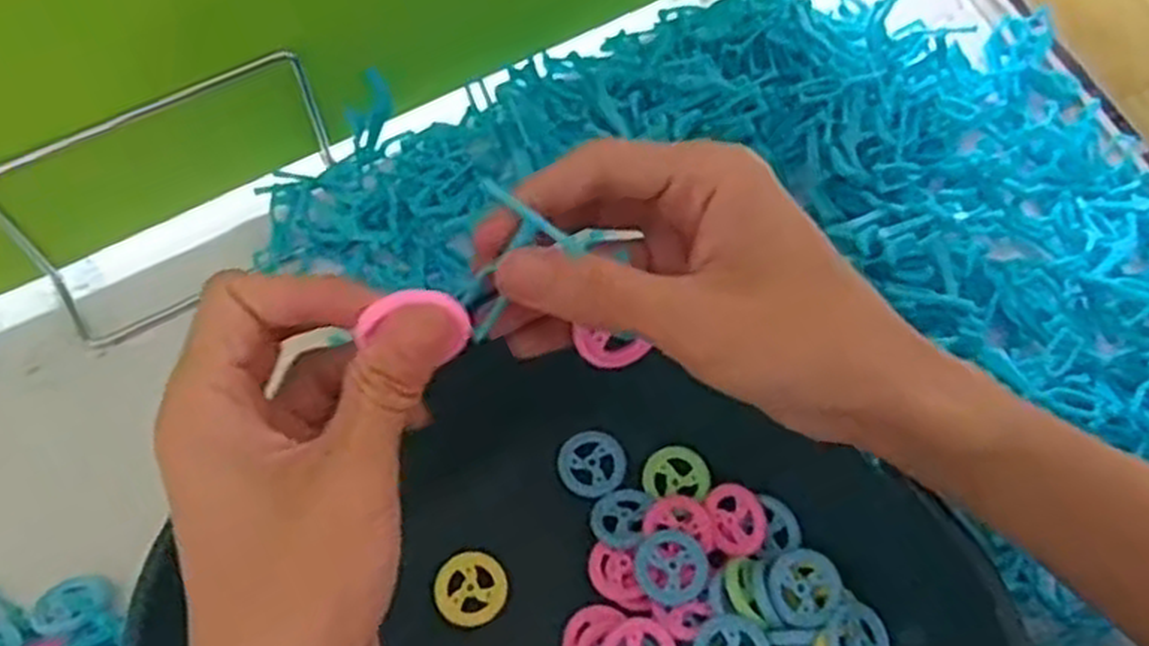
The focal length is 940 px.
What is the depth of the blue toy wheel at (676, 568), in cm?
38.1
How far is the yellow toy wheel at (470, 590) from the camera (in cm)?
39.2
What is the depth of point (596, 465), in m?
0.415
